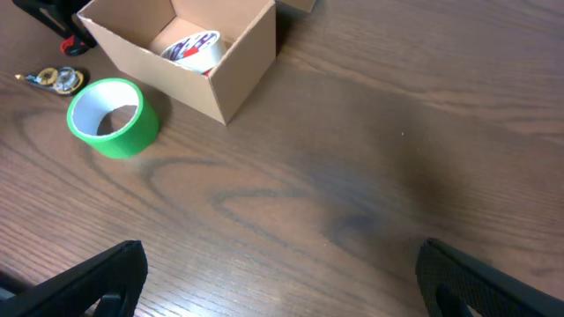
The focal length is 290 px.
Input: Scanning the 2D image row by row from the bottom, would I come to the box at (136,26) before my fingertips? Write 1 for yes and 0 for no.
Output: 0.
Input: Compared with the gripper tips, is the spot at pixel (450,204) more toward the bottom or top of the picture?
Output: Top.
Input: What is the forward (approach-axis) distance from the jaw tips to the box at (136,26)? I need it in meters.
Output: 0.366 meters.
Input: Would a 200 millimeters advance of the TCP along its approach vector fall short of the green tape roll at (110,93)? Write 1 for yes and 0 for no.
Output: 1
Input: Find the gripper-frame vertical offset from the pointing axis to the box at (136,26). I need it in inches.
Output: Up: 2.9 inches.
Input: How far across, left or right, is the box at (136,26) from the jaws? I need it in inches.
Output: Left: 8.0 inches.
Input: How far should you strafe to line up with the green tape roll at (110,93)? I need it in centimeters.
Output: Left: 22.0 centimeters.
